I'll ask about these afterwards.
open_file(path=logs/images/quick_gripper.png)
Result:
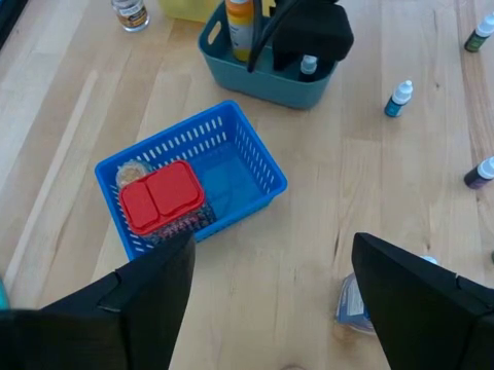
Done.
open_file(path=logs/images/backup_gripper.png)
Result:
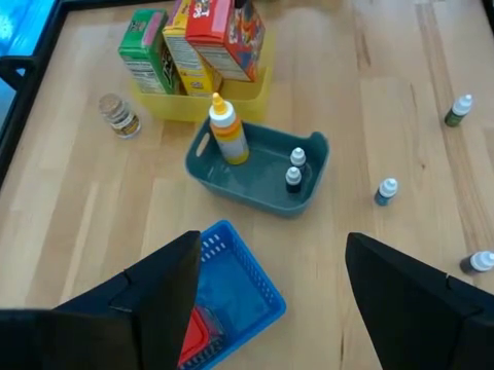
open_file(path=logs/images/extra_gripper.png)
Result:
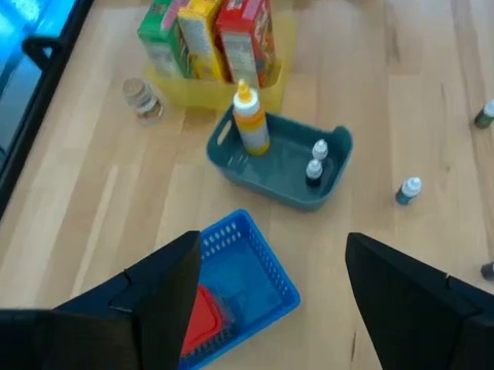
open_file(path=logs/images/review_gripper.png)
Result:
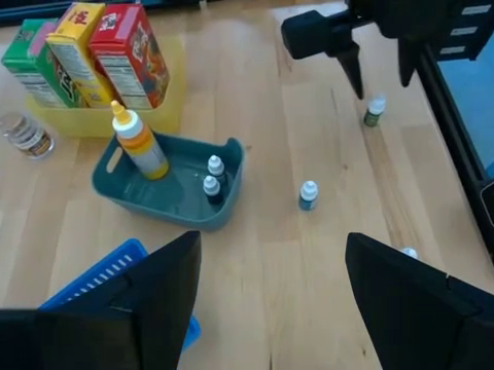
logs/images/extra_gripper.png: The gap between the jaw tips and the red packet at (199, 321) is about 20.9 cm.
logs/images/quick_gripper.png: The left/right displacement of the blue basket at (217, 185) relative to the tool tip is 3.7 cm to the left.
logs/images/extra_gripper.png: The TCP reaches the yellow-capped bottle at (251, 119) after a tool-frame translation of 0.0 cm to the left, 0.0 cm up and 28.1 cm forward.
